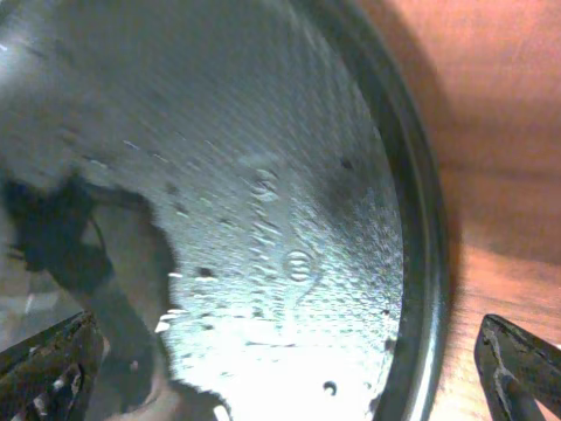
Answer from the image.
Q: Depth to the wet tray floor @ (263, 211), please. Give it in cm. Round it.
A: 18 centimeters.
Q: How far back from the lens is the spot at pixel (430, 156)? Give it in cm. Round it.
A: 14 centimeters.
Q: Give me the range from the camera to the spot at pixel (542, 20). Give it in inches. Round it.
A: 6 inches.
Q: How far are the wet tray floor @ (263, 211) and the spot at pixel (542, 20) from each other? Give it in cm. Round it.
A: 13 centimeters.
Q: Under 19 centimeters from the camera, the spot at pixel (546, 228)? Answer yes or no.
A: Yes.
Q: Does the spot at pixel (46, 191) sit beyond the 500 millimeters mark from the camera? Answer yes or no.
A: No.
